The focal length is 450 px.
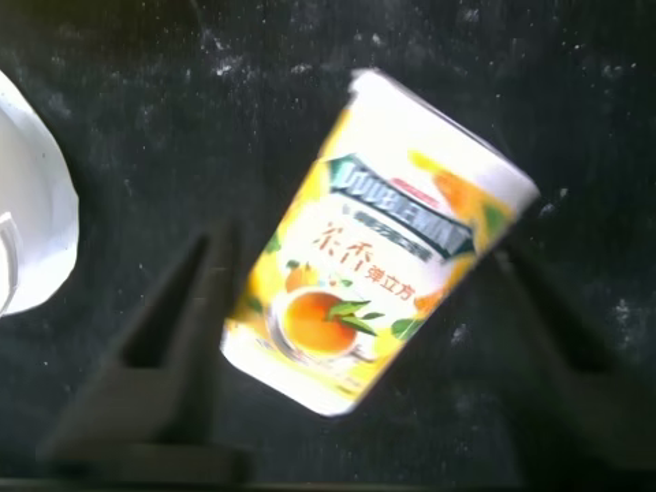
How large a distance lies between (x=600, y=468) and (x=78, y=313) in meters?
0.171

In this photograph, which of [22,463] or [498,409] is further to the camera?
[22,463]

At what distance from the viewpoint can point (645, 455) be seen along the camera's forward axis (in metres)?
0.067

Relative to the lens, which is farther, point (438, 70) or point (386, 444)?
point (386, 444)

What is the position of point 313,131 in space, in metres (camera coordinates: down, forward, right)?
(-0.033, 0.130, -0.004)

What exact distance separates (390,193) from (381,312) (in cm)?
2.8

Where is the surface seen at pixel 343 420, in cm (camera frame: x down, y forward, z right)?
(6.7, 16.9, 0.6)

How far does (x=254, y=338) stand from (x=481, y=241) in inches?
2.29

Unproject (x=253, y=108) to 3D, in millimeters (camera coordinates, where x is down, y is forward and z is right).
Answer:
(-40, 130, -22)

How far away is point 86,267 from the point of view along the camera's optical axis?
0.523 feet

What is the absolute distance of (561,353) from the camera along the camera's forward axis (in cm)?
8.5

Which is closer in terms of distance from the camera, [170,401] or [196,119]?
[170,401]

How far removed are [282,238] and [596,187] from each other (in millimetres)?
89

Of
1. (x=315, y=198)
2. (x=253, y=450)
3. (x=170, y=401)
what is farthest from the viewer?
(x=253, y=450)

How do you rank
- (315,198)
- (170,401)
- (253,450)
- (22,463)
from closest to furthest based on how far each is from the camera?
(170,401) → (315,198) → (253,450) → (22,463)

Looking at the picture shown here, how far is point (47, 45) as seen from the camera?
0.131 meters

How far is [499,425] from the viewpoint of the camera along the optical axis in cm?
16.0

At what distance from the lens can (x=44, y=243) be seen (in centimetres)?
13.8

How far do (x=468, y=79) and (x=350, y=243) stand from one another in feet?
0.193

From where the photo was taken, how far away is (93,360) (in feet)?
0.577

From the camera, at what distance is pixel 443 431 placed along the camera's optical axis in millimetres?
164

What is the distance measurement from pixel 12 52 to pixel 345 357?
135 millimetres

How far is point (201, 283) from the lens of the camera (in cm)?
9.6
